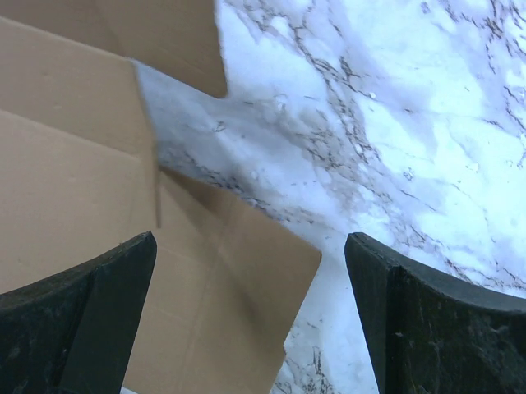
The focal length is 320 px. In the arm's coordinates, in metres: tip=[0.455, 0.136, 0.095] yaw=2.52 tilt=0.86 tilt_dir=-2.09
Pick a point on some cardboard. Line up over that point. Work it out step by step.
Cardboard: pixel (83, 188)
Spot straight below the gripper: (266, 221)
Offset right in the image ≈ -0.138 m
Offset up in the image ≈ 0.024 m
Image right, in the arm's axes = (cos(yaw), sin(yaw)) = (cos(2.52), sin(2.52)) = (-0.813, 0.582)
Image up, in the arm's axes = (-sin(yaw), cos(yaw)) = (-0.582, -0.813)
Move = offset right × image right + offset up × image up = -0.138 × (-0.813, 0.582) + 0.024 × (-0.582, -0.813) = (0.098, -0.100) m
Target = tip + move = (0.455, 0.136) + (0.098, -0.100) = (0.553, 0.036) m
Distance to move = √(0.098² + (-0.100)²) = 0.140 m
Already lined up (within 0.02 m)? 0.140 ≥ 0.02, so no
